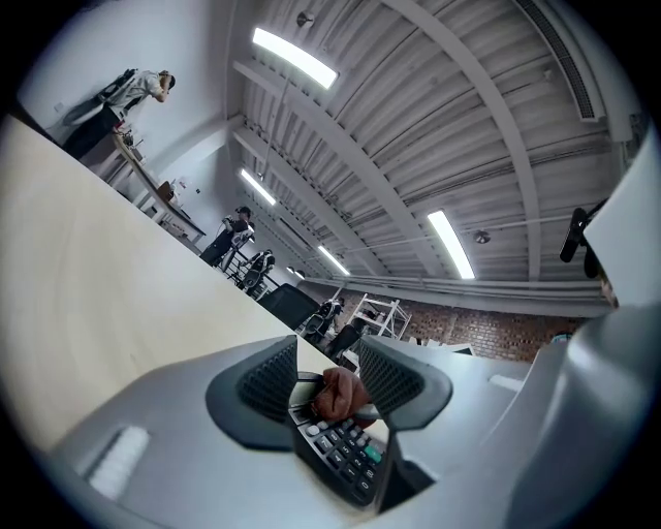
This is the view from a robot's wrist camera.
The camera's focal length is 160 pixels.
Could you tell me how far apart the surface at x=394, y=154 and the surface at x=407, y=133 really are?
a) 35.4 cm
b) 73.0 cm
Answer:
a
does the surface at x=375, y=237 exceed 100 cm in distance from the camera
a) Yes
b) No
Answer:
a
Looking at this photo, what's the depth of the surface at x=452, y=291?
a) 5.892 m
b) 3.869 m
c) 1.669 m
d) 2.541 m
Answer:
d
